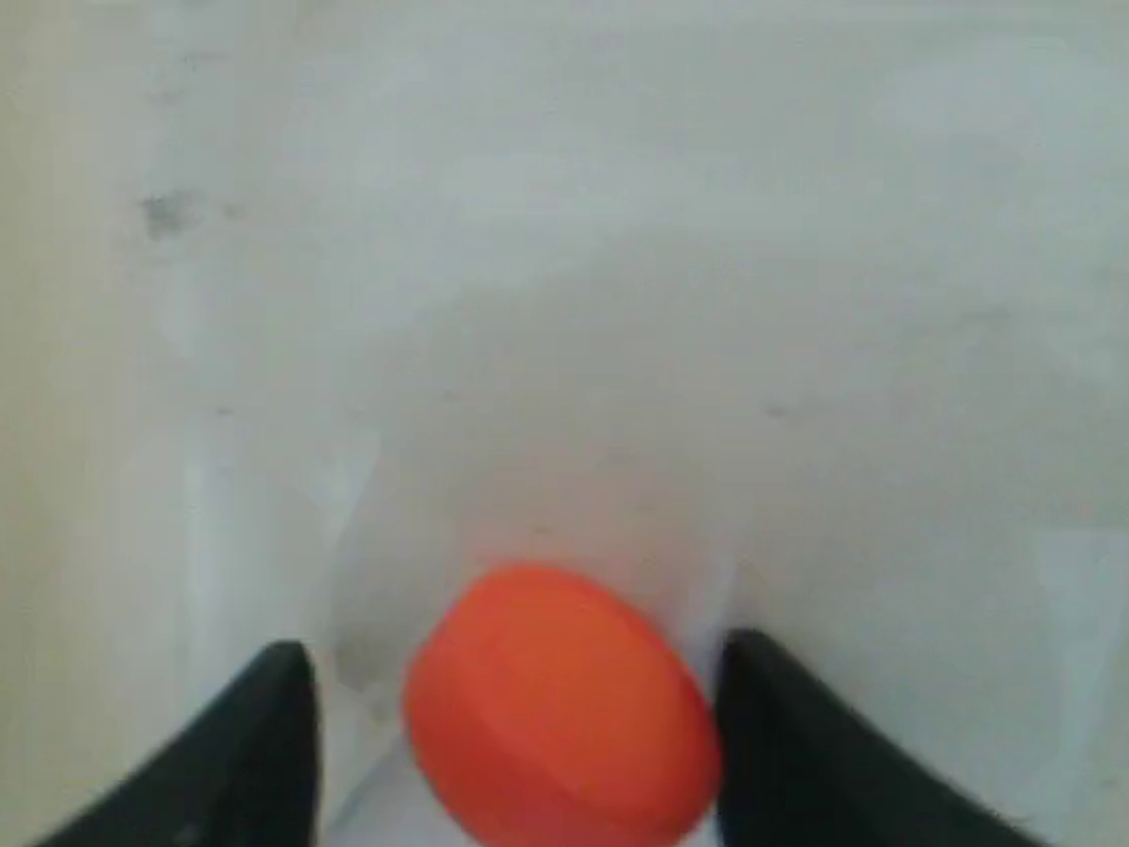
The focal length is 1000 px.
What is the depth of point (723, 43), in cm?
9.3
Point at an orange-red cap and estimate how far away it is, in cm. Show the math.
Position in the image: (559, 722)
Opposite edges: (442, 621), (679, 838)
Span in pixels = √((679 − 442)² + (838 − 621)²) = 321 px
Actual span ≈ 3.1 cm
Depth = focal length × actual span ÷ span in pixels = 1000 × 3.1 ÷ 321 = 9.7 cm
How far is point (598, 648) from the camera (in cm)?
10.0
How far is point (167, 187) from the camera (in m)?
0.107
